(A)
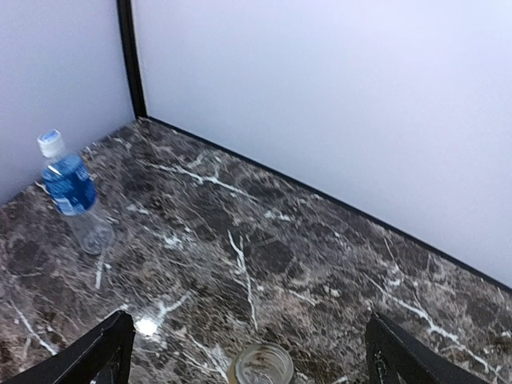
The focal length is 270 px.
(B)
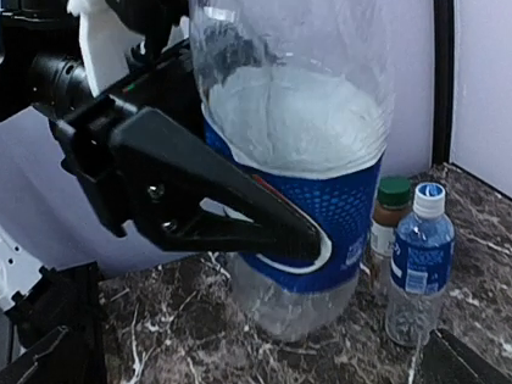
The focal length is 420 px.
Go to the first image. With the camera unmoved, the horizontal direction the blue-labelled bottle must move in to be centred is right.
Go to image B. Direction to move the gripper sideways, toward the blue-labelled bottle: right.
